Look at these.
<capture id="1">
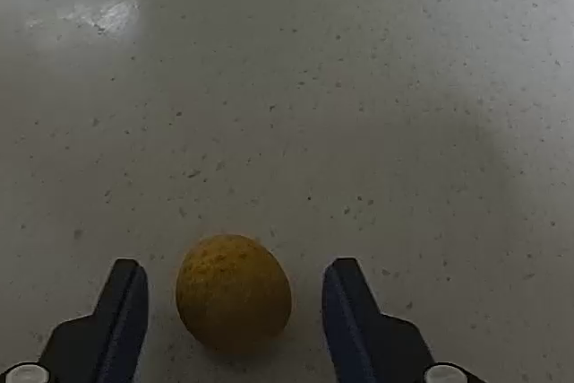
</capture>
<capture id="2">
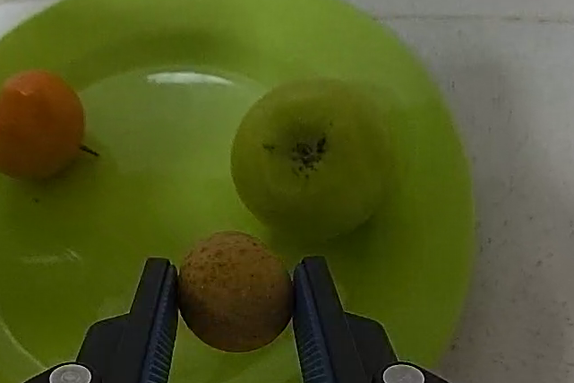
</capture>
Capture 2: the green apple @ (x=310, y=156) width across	0.048 m
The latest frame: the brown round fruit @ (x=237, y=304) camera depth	0.109 m
